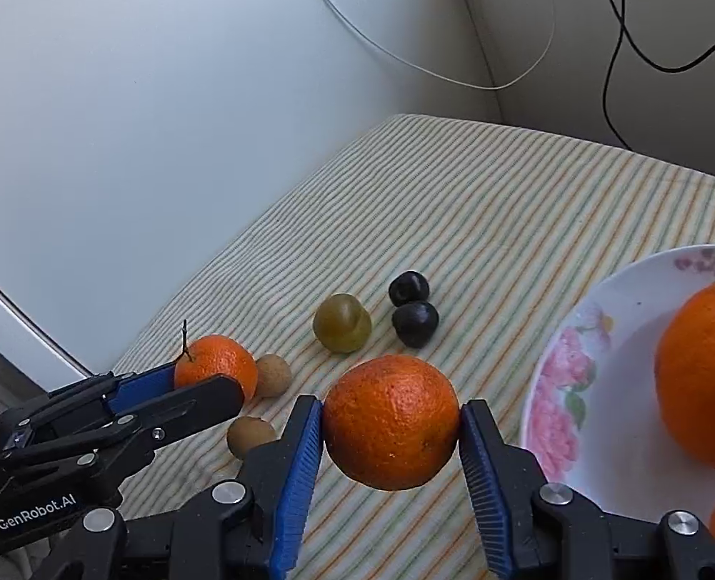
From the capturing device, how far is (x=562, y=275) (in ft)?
0.731

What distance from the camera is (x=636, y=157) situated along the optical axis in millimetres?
258

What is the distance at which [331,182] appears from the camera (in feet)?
1.315

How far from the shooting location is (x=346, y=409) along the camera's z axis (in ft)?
0.335

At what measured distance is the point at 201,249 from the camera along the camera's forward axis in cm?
40.4

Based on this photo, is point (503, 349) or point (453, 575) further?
point (503, 349)

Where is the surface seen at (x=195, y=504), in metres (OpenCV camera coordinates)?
(-0.030, 0.038, 0.069)

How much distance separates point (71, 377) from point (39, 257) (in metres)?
0.119

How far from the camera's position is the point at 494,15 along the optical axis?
1.489 ft

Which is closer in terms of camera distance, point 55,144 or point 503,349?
point 503,349

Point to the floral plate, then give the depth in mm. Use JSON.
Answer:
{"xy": [570, 391], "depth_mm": 155}

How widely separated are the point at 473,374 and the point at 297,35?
13.98 inches

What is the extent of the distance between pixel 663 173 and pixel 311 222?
27.8cm

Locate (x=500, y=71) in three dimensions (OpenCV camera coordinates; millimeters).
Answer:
(188, -295, 519)

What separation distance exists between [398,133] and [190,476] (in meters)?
0.353

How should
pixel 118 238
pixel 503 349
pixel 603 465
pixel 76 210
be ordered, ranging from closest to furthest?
pixel 603 465, pixel 503 349, pixel 76 210, pixel 118 238

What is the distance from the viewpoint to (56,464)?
0.356 ft

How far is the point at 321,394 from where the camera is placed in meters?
0.239
